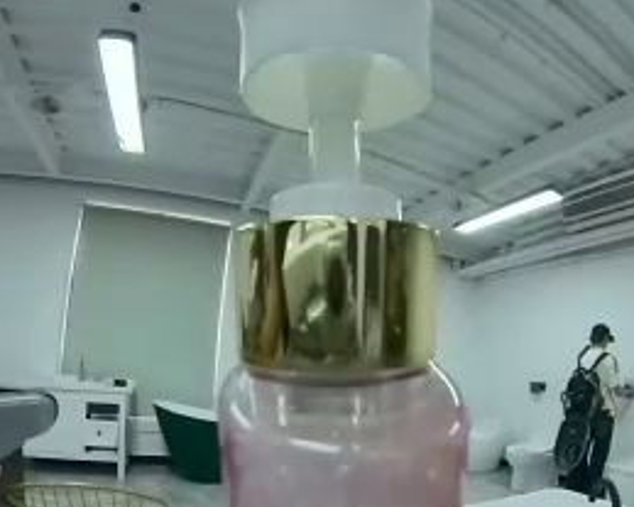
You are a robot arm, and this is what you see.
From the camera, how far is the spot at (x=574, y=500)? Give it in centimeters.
119.0
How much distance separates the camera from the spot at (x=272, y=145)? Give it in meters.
2.790
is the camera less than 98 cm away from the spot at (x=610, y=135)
nope
